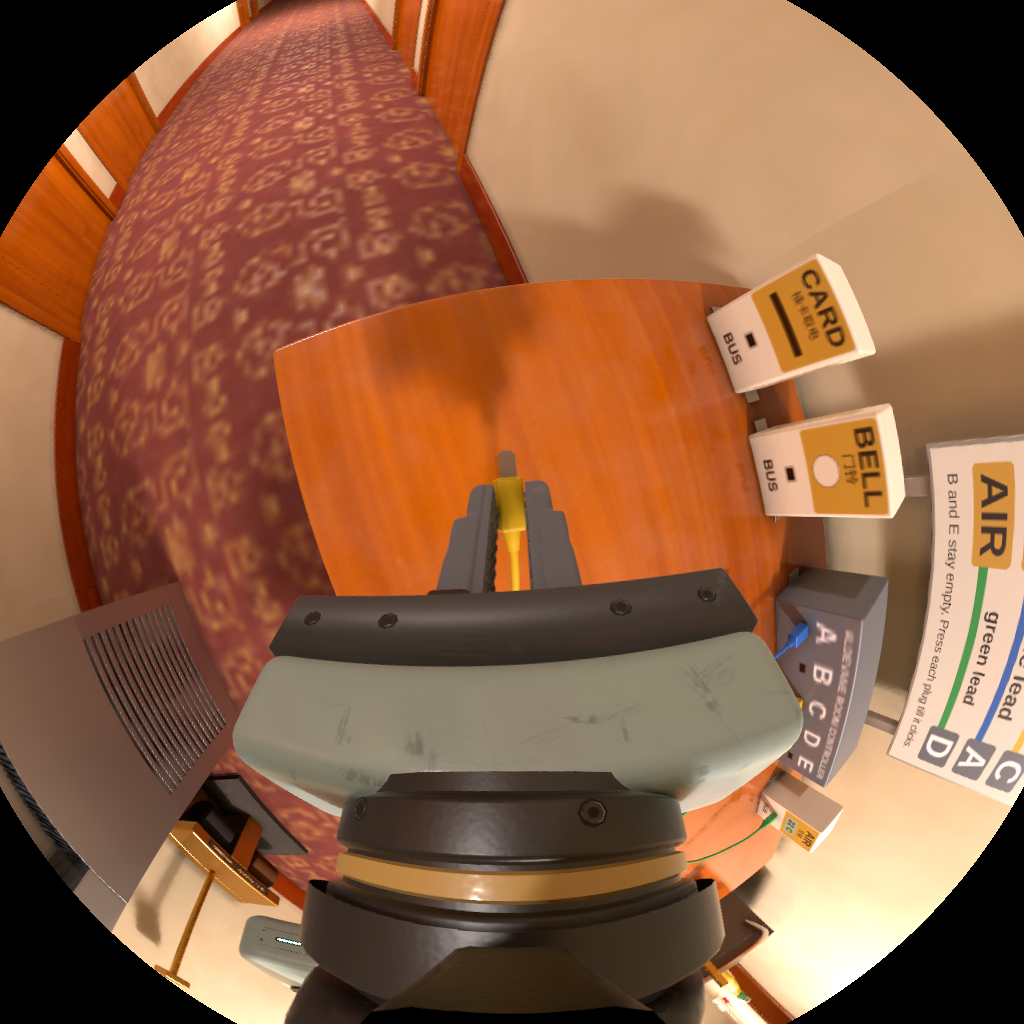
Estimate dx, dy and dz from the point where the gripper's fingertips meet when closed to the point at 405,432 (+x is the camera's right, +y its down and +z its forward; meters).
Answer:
(-0.070, -0.048, 0.058)

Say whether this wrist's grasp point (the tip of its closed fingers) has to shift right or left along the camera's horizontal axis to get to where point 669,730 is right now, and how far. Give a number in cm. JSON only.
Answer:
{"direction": "right", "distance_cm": 2.5}

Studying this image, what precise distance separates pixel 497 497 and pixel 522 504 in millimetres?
12

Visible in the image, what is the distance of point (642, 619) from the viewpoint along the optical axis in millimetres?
66

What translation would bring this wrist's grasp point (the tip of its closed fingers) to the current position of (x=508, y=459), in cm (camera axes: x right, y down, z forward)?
(-0.1, -2.0, 0.2)

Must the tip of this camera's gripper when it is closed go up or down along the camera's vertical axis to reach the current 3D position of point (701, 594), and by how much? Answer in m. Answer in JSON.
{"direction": "down", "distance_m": 0.023}

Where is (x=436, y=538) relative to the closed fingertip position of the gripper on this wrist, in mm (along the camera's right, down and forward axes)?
(-49, 22, 63)

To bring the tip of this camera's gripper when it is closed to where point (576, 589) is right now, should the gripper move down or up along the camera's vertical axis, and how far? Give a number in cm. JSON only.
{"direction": "down", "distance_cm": 2.2}

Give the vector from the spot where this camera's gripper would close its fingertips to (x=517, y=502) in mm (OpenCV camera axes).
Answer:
(3, 0, 1)

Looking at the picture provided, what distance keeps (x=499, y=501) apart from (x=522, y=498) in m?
0.011

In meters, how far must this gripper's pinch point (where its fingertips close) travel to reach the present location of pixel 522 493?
0.007

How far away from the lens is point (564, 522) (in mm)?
124

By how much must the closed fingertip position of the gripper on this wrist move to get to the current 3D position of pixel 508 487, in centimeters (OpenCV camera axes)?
(-0.1, -0.7, 0.0)

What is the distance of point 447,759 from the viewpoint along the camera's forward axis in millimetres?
43

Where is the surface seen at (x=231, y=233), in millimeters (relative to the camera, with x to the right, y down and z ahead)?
(-1158, -1150, 773)

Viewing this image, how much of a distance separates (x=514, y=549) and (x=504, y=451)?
0.047 metres

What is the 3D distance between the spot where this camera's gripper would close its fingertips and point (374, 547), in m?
0.109

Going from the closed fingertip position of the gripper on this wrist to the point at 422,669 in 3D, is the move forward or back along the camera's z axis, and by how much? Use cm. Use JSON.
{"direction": "back", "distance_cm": 10.4}

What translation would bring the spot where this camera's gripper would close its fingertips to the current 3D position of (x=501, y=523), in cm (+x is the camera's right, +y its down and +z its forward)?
(-0.4, 1.0, 0.0)

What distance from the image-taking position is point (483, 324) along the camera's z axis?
23.2cm
